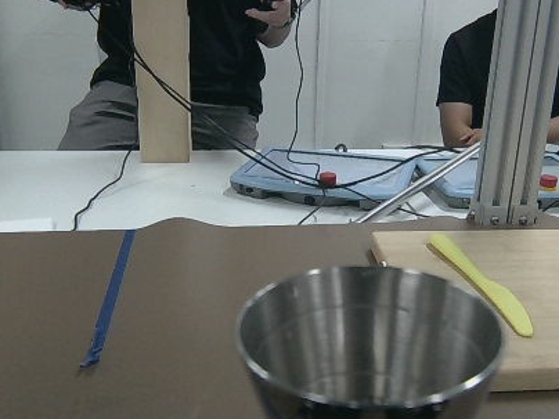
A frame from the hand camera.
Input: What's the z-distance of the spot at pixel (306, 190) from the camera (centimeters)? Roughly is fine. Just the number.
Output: 104
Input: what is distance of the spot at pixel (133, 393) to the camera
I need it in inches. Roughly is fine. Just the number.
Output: 17
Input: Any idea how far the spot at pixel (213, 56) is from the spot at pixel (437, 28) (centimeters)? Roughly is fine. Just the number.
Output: 132
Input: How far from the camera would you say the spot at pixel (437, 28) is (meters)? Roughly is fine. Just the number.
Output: 2.55
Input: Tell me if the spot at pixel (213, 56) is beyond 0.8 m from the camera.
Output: yes
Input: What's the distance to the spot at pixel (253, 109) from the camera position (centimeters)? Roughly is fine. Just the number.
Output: 165
